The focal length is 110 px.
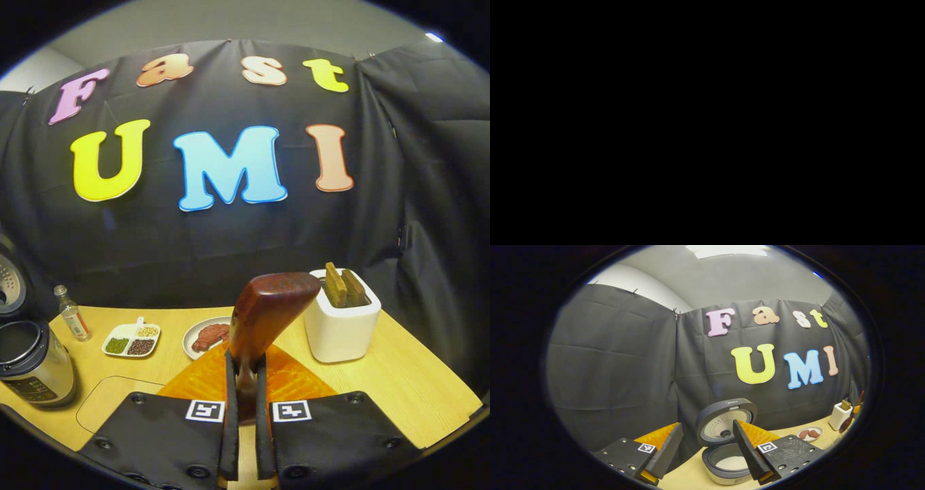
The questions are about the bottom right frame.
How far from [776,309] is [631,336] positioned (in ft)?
4.480

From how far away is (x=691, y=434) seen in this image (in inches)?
33.40

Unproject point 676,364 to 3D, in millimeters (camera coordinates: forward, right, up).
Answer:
(1015, -295, 47)

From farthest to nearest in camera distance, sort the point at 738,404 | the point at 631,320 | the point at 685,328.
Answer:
the point at 685,328 > the point at 631,320 > the point at 738,404

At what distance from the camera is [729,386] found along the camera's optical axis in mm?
800

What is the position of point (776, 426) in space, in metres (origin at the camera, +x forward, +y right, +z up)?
(0.597, 0.536, -0.517)

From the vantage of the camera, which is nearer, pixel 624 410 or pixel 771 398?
pixel 624 410

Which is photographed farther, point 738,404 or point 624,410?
point 624,410

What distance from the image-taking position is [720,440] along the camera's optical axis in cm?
31.7

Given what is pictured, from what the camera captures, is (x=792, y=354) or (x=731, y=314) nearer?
(x=792, y=354)

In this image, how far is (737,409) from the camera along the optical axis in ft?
0.979

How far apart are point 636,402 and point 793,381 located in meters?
1.162

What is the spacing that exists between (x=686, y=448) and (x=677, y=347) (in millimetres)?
1245

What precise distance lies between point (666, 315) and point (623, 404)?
115.1cm

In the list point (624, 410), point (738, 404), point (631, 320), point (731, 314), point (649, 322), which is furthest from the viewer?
point (731, 314)

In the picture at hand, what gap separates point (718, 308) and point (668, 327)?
616 mm

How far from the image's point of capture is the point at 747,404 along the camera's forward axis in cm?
30.2

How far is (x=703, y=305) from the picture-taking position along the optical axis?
290.5 centimetres

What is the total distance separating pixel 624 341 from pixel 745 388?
0.988 metres

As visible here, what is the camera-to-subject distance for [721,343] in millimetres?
910

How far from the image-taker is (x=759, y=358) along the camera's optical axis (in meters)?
0.766

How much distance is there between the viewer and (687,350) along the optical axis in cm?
101.4

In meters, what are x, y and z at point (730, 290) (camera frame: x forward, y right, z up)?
(2.074, 0.606, 2.271)
